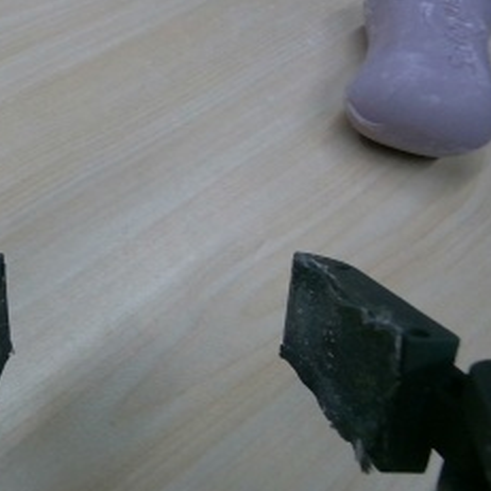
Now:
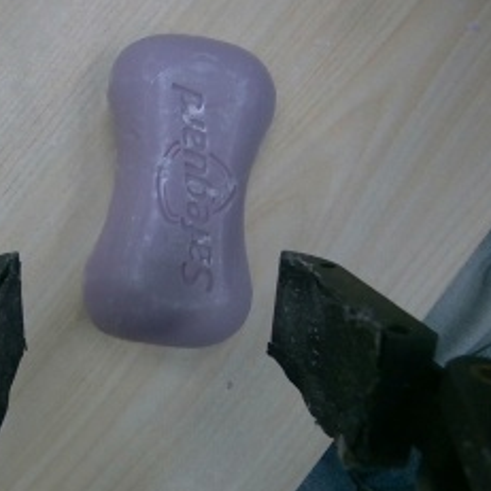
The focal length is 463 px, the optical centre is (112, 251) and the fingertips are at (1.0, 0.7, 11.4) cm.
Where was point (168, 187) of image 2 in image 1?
[432, 17]
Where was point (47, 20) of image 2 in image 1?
out of view
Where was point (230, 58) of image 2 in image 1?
out of view
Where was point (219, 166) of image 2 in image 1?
[472, 14]
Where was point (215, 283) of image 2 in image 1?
[478, 71]
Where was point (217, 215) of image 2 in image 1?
[474, 38]
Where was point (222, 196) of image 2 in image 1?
[476, 29]
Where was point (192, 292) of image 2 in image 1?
[460, 73]
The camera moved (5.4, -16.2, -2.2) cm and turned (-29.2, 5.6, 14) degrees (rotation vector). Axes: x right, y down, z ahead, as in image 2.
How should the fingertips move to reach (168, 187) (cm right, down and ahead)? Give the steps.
Match in image 1: (432, 17)
Lens distortion: small
With the camera's turn undone = (432, 17) rotated by (29.2, -5.6, -14) degrees = (408, -524)
Shift in y = -524 - 187 = -711 px
Pixels from centre = -524 - 251 = -775 px
Depth = (focal length * move down - pixels from centre * move ahead) / shift = (463 * (-16.2) - (-775) * (-2.2)) / (-711) = (-7500.6 - 1705) / (-711) = -9205.6 / (-711) = 12.9 cm
Right of the camera = (x - centre x) * depth / focal length = (168 - 112) * 12.9 / 463 = 1.6 cm
Down from the camera = (y - centre y) * depth / focal length = (187 - 251) * 12.9 / 463 = -1.8 cm
Offset = (right, down, depth) - fingertips = (1.6, -1.8, 12.9) - (1.0, 0.7, 11.4) = (0.6, -2.5, 1.5) cm
If I closed now, would that point be between the fingertips? no
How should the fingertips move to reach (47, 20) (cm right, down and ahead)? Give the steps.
Match in image 1: out of view, so can't triangulate
Depth by eye ~ 15.7 cm
Right of the camera = (x - centre x) * depth / focal length = (47 - 112) * 15.7 / 463 = -2.2 cm
Down from the camera = (y - centre y) * depth / focal length = (20 - 251) * 15.7 / 463 = -7.8 cm
Offset = (right, down, depth) - fingertips = (-2.2, -7.8, 15.7) - (1.0, 0.7, 11.4) = (-3.2, -8.5, 4.3) cm
If I closed now, would that point be between the fingertips? no
